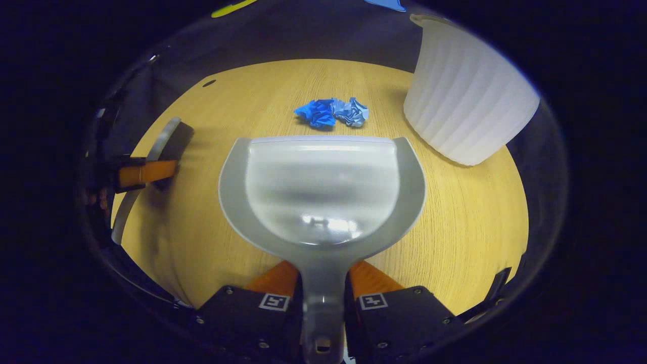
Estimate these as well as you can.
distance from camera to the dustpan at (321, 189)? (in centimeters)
The camera is 16.7 cm from the dustpan at (321, 189).
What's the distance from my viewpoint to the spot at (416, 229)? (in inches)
Close to 6.9 in.
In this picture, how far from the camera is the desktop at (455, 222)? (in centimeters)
It's 17.5 cm away.
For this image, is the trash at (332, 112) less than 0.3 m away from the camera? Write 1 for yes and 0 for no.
1
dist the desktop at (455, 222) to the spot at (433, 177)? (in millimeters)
My estimate is 82 mm.
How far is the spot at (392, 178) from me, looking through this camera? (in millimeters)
Maybe 164 mm.
